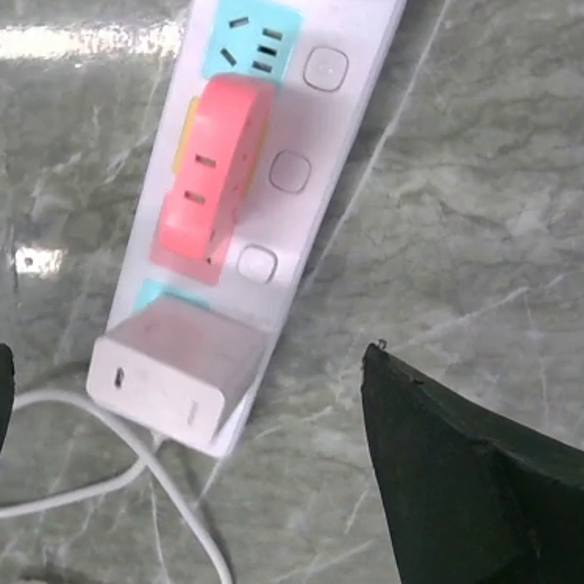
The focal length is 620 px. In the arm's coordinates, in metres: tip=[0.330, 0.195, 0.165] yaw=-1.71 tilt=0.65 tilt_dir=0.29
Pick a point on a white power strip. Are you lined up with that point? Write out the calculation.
White power strip: pixel (344, 33)
Spot straight below the gripper: (283, 250)
Error right in the image ≈ 0.020 m
Error up in the image ≈ 0.086 m
Image right, in the arm's axes = (cos(yaw), sin(yaw)) = (cos(-1.71), sin(-1.71)) = (-0.139, -0.990)
Image up, in the arm's axes = (-sin(yaw), cos(yaw)) = (0.990, -0.139)
Move = error right · image right + error up · image up = 0.020 · (-0.139, -0.990) + 0.086 · (0.990, -0.139) = (0.082, -0.032) m
Target = tip + move = (0.330, 0.195) + (0.082, -0.032) = (0.412, 0.163) m
Distance to move = √(0.082² + (-0.032)²) = 0.088 m
Lined up (within 0.02 m)? 0.088 ≥ 0.02, so no
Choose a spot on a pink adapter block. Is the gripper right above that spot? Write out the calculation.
Pink adapter block: pixel (199, 213)
Spot straight below the gripper: (283, 250)
Error right in the image ≈ -0.018 m
Error up in the image ≈ 0.025 m
Image right, in the arm's axes = (cos(yaw), sin(yaw)) = (cos(-1.71), sin(-1.71)) = (-0.139, -0.990)
Image up, in the arm's axes = (-sin(yaw), cos(yaw)) = (0.990, -0.139)
Move = error right · image right + error up · image up = -0.018 · (-0.139, -0.990) + 0.025 · (0.990, -0.139) = (0.027, 0.014) m
Target = tip + move = (0.330, 0.195) + (0.027, 0.014) = (0.357, 0.209) m
Distance to move = √(0.027² + 0.014²) = 0.030 m
Lined up (within 0.02 m)? 0.030 ≥ 0.02, so no
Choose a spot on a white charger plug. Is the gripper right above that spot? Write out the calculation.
White charger plug: pixel (178, 364)
Spot straight below the gripper: (283, 250)
Error right in the image ≈ -0.027 m
Error up in the image ≈ -0.033 m
Image right, in the arm's axes = (cos(yaw), sin(yaw)) = (cos(-1.71), sin(-1.71)) = (-0.139, -0.990)
Image up, in the arm's axes = (-sin(yaw), cos(yaw)) = (0.990, -0.139)
Move = error right · image right + error up · image up = -0.027 · (-0.139, -0.990) + (-0.033) · (0.990, -0.139) = (-0.029, 0.031) m
Target = tip + move = (0.330, 0.195) + (-0.029, 0.031) = (0.301, 0.226) m
Distance to move = √((-0.029)² + 0.031²) = 0.042 m
Lined up (within 0.02 m)? 0.042 ≥ 0.02, so no
